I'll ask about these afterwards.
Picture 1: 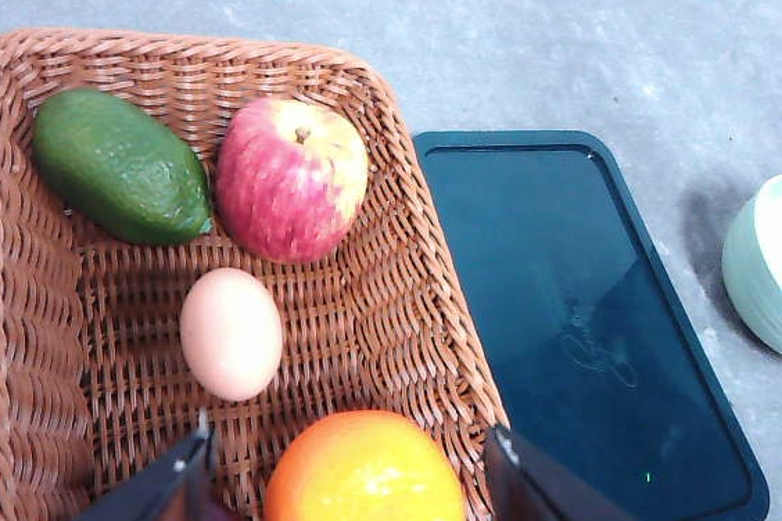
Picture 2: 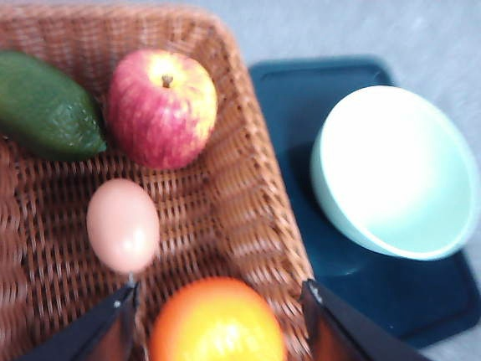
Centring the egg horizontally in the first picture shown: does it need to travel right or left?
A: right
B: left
A: right
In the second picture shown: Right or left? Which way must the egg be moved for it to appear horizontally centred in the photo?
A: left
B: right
B: right
